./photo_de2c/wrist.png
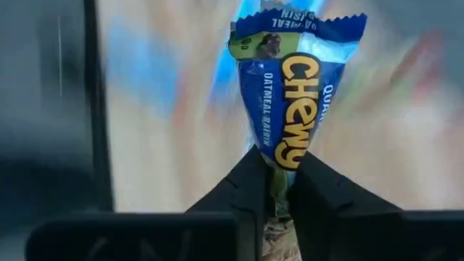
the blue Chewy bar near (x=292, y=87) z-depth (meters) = 0.073
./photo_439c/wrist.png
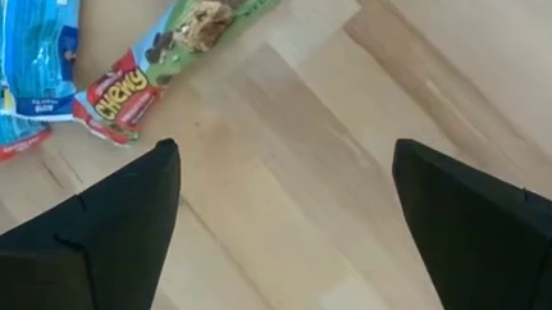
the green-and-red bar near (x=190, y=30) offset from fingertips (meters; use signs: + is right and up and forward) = [-0.041, 0.016, 0.090]
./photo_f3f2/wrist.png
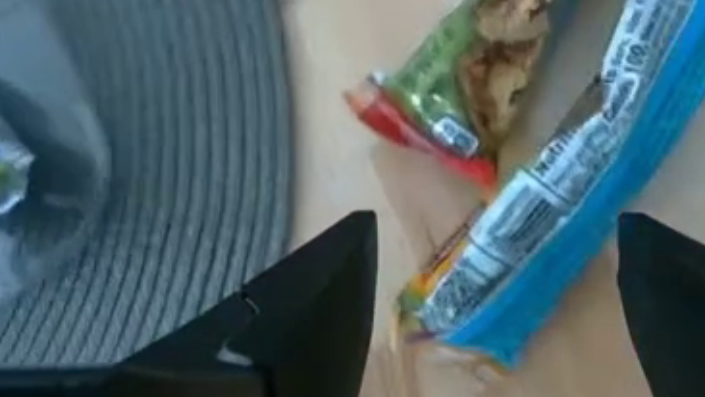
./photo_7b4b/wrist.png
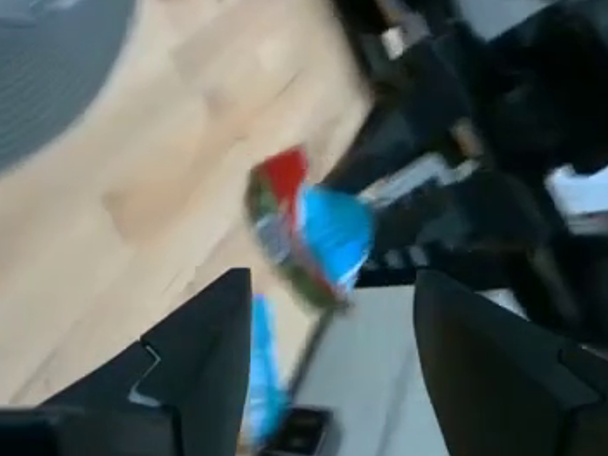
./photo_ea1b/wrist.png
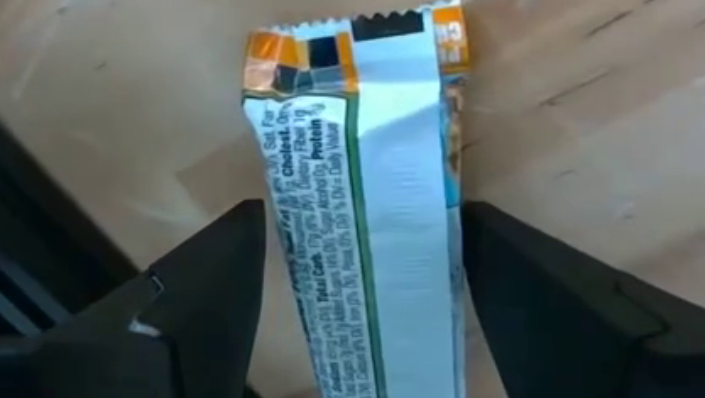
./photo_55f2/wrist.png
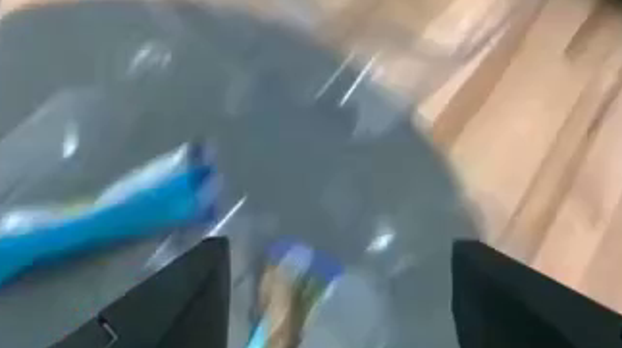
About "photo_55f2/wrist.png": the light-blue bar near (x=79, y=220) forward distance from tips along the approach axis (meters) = 0.165
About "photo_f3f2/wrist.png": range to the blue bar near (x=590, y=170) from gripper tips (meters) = 0.037
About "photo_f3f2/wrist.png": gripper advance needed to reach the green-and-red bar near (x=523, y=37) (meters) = 0.045
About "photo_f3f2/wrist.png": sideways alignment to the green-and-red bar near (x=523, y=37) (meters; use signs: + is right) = 0.009
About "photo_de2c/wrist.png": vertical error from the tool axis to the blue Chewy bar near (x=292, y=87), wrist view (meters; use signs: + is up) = 0.036
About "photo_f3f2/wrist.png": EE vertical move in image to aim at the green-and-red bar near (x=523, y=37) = up
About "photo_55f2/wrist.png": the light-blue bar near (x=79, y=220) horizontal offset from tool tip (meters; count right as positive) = -0.106
